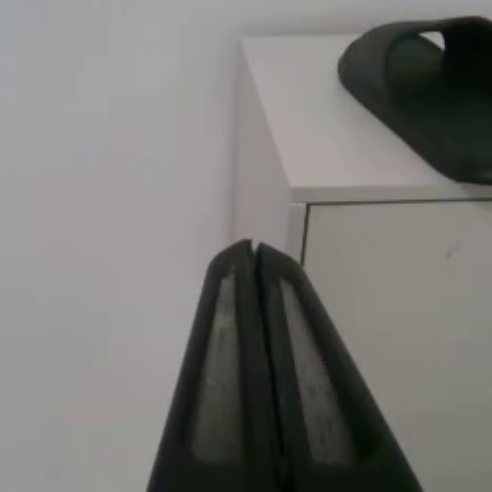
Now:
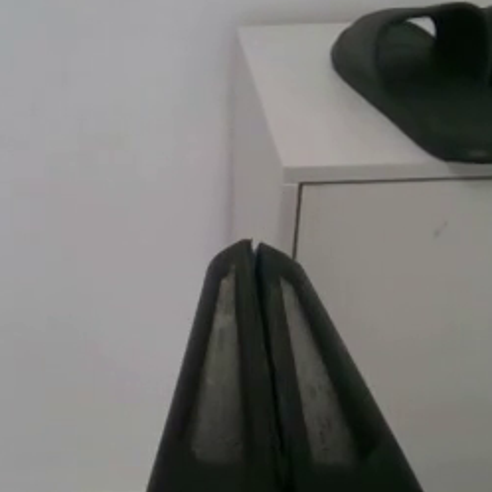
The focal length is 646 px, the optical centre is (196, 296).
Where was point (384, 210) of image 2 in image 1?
[394, 231]
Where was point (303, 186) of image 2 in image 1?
[310, 207]
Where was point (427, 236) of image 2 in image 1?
[438, 258]
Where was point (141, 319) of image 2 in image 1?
[140, 332]
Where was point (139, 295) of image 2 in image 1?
[139, 308]
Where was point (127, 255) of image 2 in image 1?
[127, 268]
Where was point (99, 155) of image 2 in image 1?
[100, 166]
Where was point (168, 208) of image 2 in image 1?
[170, 220]
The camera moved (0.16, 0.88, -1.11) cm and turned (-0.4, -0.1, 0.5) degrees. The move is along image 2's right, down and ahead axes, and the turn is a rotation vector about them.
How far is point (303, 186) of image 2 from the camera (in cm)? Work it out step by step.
Same point in image 1: (310, 207)
Lens distortion: small
Corrected for the turn = (310, 207) rotated by (0.4, 0.1, -0.5) degrees = (310, 201)
Shift in y = 201 - 186 = 15 px
Pixels from centre = 201 - 296 = -95 px
Depth = (focal length * move down - pixels from centre * move ahead) / shift = (646 * 0.88 - (-95) * (-1.11)) / 15 = (568.48 - 105.45) / 15 = 463.03 / 15 = 30.9 cm
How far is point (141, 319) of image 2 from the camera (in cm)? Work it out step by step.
Same point in image 1: (140, 332)
Lens distortion: small
Corrected for the turn = (140, 332) rotated by (0.4, 0.1, -0.5) degrees = (141, 328)
Shift in y = 328 - 319 = 9 px, too small to triangulate
Depth by eye: about 64.9 cm
